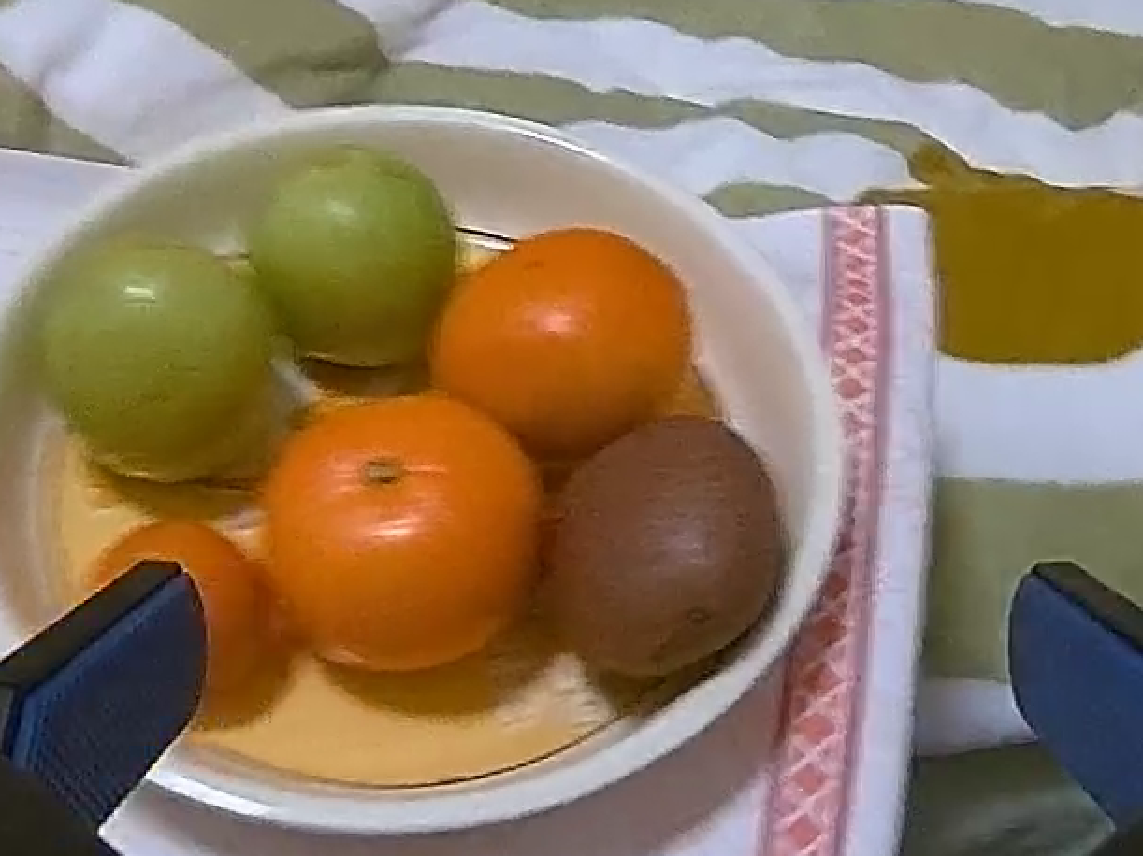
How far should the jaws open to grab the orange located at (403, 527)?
Edge to edge, the orange located at (403, 527) spans 5.7 cm.
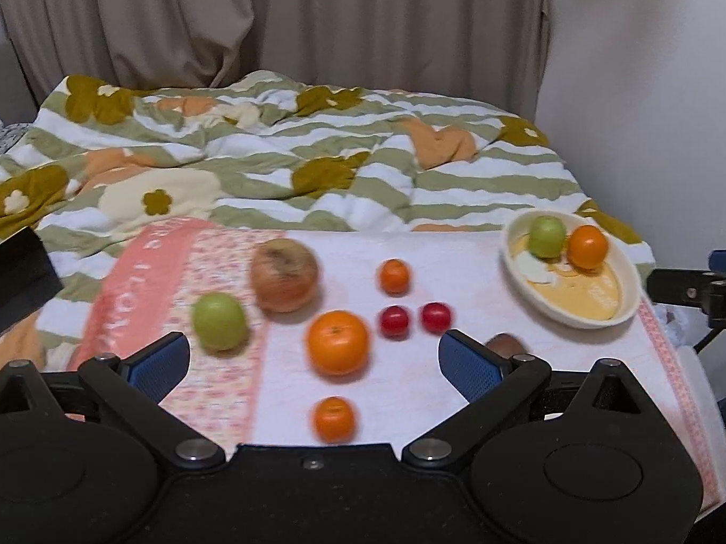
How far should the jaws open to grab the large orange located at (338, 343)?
Edge to edge, the large orange located at (338, 343) spans 5.5 cm.
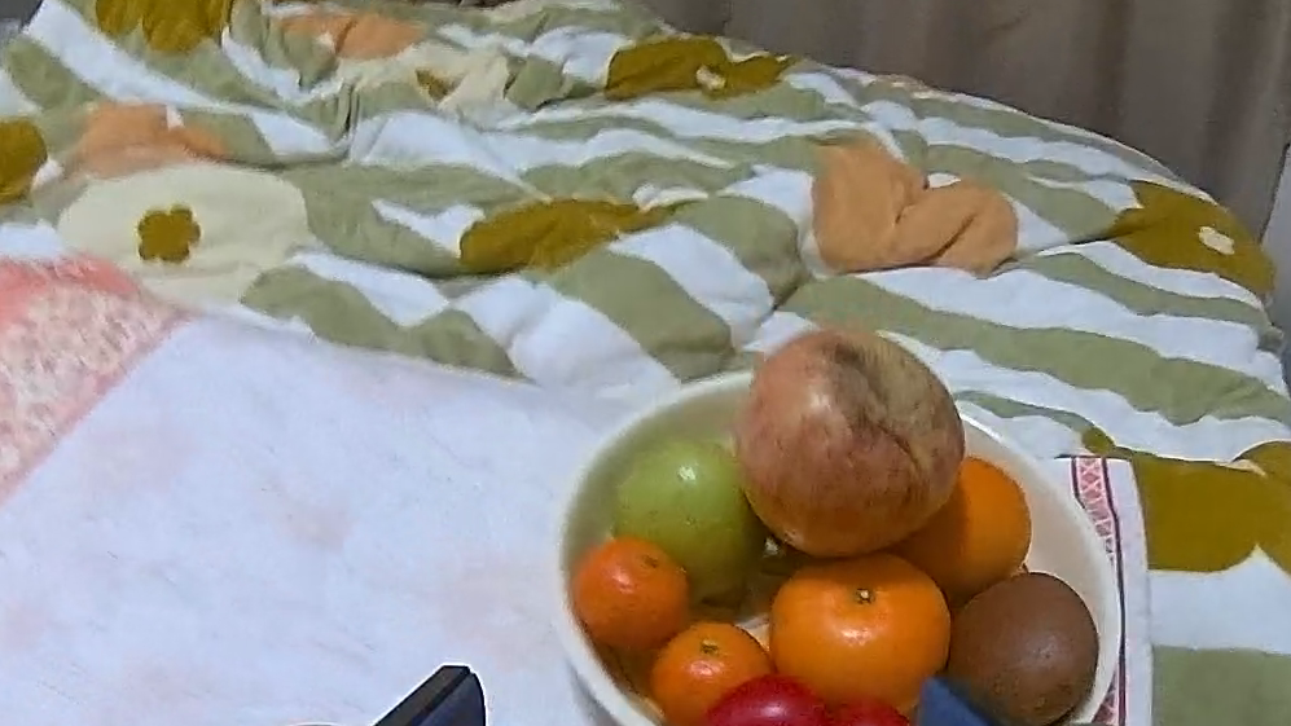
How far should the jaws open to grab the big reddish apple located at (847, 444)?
Edge to edge, the big reddish apple located at (847, 444) spans 7.0 cm.
